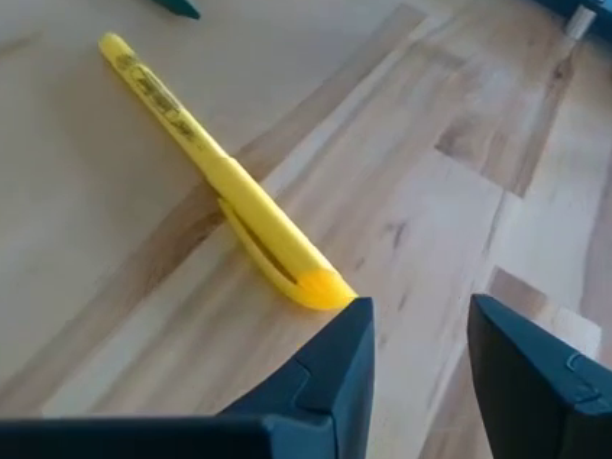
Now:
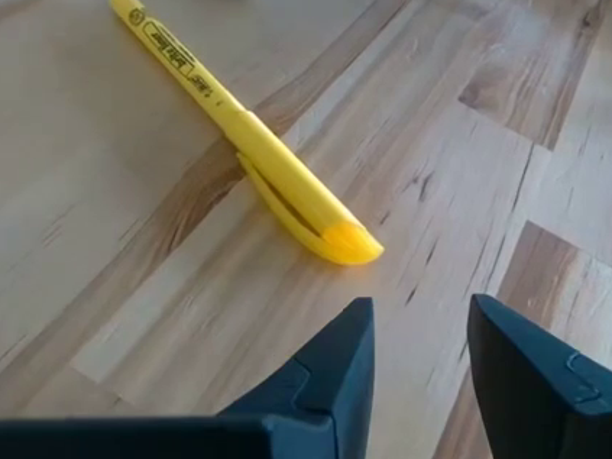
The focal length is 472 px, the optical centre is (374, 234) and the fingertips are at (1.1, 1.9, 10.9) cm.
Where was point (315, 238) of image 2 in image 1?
[291, 285]
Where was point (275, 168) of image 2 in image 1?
[254, 214]
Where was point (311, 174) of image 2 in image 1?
[289, 220]
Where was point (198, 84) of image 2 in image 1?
[182, 130]
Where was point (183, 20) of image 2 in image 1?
[168, 63]
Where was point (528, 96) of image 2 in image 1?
[501, 144]
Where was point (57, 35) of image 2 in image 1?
[44, 76]
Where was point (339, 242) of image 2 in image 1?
[314, 288]
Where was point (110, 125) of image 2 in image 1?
[93, 167]
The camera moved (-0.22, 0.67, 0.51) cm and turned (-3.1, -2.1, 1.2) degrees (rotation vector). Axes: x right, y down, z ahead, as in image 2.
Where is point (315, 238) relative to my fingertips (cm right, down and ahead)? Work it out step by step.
In image 1: (291, 285)
Lens distortion: small
With the camera's turn undone = (291, 285) rotated by (3.1, 2.1, -1.2) degrees = (310, 261)
Disparity in y = 261 − 238 = 23 px
Pixels from centre = 261 − 234 = 27 px
Depth = (focal length × move down − pixels from centre × move ahead) / disparity = (472 × 0.67 − 27 × 0.51) / 23 = (316.24 − 13.77) / 23 = 302.47 / 23 = 13.2 cm
Right of the camera = (x − centre x) × depth / focal length = (315 − 374) × 13.2 / 472 = -1.6 cm
Down from the camera = (y − centre y) × depth / focal length = (238 − 234) × 13.2 / 472 = 0.1 cm
From the fingertips = (right, down, depth) − fingertips = (-1.6, 0.1, 13.2) − (1.1, 1.9, 10.9) = (-2.7, -1.8, 2.3) cm
Between the fingers? no
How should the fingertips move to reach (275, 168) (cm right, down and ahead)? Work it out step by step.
In image 1: (254, 214)
Lens distortion: small
With the camera's turn undone = (254, 214) rotated by (3.1, 2.1, -1.2) degrees = (271, 191)
Disparity in y = 191 − 168 = 23 px
Pixels from centre = 191 − 234 = -43 px
Depth = (focal length × move down − pixels from centre × move ahead) / disparity = (472 × 0.67 − (-43) × 0.51) / 23 = (316.24 − (-21.93)) / 23 = 338.17 / 23 = 14.7 cm
Right of the camera = (x − centre x) × depth / focal length = (275 − 374) × 14.7 / 472 = -3.1 cm
Down from the camera = (y − centre y) × depth / focal length = (168 − 234) × 14.7 / 472 = -2.1 cm
From the fingertips = (right, down, depth) − fingertips = (-3.1, -2.1, 14.7) − (1.1, 1.9, 10.9) = (-4.2, -4.0, 3.8) cm
Between the fingers? no
